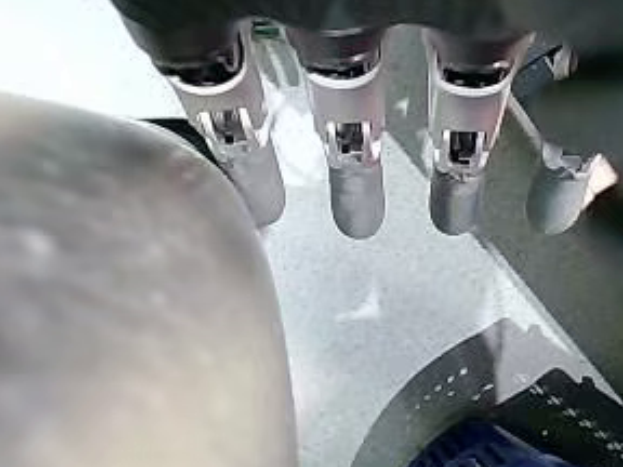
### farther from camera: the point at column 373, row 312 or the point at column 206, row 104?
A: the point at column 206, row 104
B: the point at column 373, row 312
B

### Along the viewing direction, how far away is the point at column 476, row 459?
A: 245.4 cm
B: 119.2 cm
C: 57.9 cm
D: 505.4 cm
C

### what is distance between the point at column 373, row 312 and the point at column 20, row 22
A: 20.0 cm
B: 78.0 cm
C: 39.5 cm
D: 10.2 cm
C

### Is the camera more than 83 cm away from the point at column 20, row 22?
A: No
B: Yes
A

